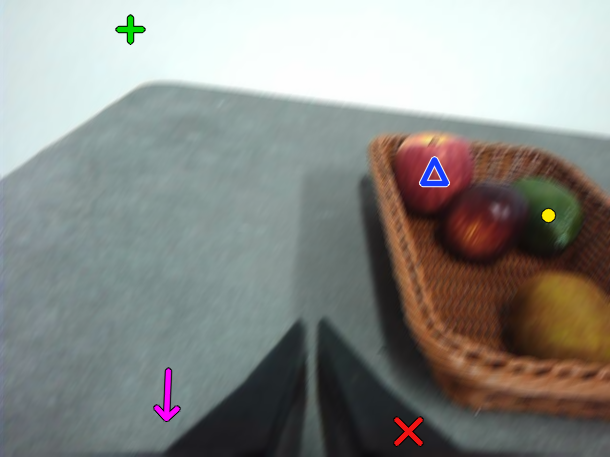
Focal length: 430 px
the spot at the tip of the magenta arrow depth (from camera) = 21.7 cm
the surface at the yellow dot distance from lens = 33.9 cm
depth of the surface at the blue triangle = 36.1 cm
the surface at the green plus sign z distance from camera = 64.9 cm
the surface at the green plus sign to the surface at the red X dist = 72.5 cm
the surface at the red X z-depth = 7.2 cm
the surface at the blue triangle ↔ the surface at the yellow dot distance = 9.3 cm
